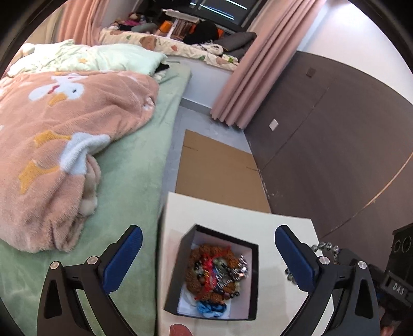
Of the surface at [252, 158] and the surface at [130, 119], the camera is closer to the surface at [130, 119].
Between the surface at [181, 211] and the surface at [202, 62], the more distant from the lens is the surface at [202, 62].
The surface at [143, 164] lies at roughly 11.7 in from the camera.
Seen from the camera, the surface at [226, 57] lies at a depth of 48.2 in.
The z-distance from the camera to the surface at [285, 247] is 3.5 in.
